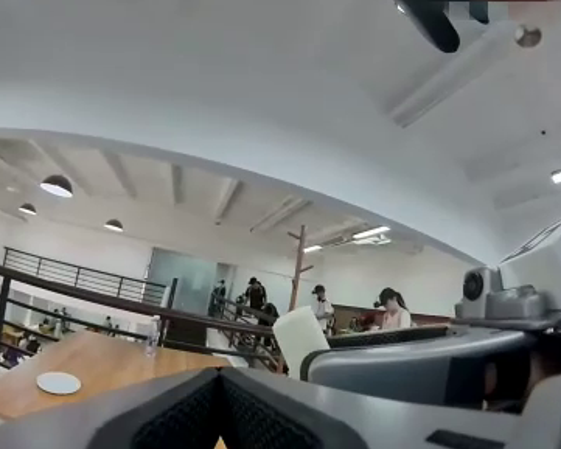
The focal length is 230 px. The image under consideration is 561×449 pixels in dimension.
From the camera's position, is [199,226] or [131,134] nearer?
[131,134]

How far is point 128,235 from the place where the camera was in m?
5.83

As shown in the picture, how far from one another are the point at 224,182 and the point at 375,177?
370.2cm

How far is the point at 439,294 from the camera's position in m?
4.35

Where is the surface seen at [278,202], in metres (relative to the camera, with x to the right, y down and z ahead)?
(-0.030, -0.515, 5.664)

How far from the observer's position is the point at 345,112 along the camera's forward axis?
2.24 meters

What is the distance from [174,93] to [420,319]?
534.7 cm

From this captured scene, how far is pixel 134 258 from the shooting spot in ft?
19.48

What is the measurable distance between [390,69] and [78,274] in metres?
7.97

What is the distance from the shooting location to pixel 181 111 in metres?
1.56

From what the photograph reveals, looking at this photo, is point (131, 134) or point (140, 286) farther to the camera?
point (140, 286)

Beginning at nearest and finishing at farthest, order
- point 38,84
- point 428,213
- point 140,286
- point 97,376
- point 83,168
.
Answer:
point 97,376, point 38,84, point 428,213, point 83,168, point 140,286

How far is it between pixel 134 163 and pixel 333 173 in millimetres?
4402

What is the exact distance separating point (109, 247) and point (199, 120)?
611.9cm

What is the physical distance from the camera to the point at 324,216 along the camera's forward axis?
583.3 cm

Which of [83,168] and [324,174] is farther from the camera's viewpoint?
[83,168]

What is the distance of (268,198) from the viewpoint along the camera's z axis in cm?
552.6

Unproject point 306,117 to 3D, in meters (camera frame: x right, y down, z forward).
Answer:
(0.249, -0.921, 2.024)

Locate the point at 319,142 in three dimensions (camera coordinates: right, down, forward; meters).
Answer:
(0.336, -0.686, 1.997)

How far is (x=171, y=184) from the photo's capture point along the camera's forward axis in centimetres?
509.3

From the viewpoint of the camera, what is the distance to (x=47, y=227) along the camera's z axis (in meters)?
4.87

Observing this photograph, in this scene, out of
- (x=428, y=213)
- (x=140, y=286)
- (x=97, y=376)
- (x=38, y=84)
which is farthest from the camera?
(x=140, y=286)

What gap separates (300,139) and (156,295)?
6.34 m
